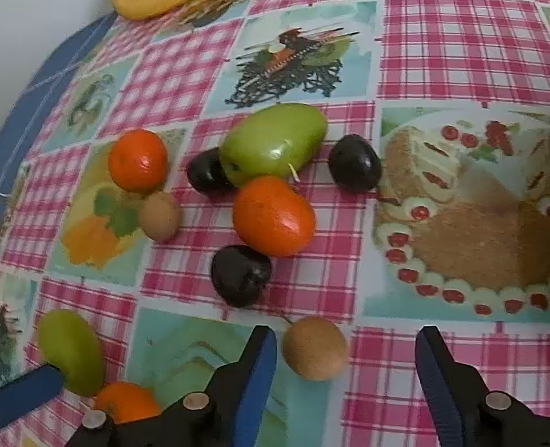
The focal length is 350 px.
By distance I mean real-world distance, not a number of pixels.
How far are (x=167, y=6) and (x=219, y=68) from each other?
21.0 cm

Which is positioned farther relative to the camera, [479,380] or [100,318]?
[100,318]

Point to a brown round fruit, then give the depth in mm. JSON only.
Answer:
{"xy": [314, 347], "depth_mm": 123}

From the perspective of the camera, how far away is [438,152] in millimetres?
159

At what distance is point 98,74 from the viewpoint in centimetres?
36.5

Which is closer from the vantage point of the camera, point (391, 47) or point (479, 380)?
point (479, 380)

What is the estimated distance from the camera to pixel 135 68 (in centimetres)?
32.5

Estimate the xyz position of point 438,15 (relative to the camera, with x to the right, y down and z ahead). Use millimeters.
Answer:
(111, -157, 205)

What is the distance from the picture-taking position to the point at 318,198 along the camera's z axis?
0.572 ft

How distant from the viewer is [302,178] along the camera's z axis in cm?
18.3

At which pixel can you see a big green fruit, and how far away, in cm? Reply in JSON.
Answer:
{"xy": [273, 143], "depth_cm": 15.9}

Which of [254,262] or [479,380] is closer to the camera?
[479,380]

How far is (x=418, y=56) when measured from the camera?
0.194m

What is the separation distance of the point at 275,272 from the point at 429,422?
0.096m

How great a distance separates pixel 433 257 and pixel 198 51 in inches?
10.45

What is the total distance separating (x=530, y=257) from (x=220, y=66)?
252mm

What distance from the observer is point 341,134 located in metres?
0.186

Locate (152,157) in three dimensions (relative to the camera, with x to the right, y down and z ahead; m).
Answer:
(-0.077, -0.041, 0.207)

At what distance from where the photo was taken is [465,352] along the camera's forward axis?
0.117 m
